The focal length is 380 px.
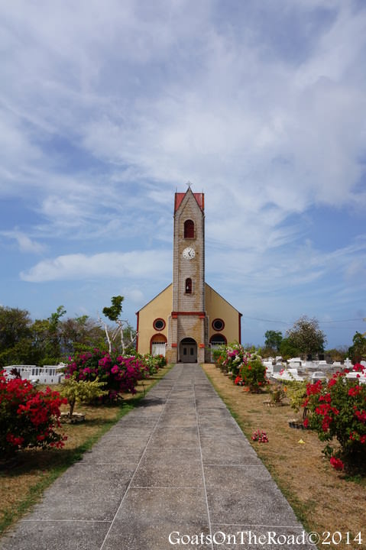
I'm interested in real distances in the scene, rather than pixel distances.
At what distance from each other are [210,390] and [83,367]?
6.30 metres

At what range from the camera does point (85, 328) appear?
41.8 meters

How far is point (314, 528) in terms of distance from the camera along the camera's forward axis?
4230mm

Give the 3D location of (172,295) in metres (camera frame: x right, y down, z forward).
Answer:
(-1.21, 2.28, 43.22)

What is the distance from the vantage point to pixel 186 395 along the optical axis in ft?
49.3

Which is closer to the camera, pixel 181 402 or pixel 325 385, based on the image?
pixel 325 385

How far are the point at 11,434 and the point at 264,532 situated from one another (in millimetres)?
4113

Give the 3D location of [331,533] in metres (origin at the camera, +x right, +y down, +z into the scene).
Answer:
(1.61, 2.81, 4.16)

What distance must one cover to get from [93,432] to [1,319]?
2540 centimetres

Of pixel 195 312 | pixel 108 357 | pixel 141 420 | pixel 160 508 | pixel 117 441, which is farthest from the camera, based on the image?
pixel 195 312

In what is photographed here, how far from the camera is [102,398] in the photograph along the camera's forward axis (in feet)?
42.0

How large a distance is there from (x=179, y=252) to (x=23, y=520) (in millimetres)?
37611

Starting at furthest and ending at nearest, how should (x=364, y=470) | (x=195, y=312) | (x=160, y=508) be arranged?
(x=195, y=312) > (x=364, y=470) > (x=160, y=508)

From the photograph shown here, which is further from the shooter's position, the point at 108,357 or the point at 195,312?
the point at 195,312

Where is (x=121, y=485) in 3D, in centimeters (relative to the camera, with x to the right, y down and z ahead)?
(-86, 296, 539)

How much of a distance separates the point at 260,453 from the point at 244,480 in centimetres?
168

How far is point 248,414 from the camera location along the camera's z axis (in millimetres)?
11312

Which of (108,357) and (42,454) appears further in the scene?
(108,357)

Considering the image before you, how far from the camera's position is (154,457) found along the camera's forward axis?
6.78 m

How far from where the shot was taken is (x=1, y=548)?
3.74 m

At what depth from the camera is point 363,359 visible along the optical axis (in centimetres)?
3178

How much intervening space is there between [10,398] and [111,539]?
3243 mm

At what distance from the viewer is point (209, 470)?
19.9 feet
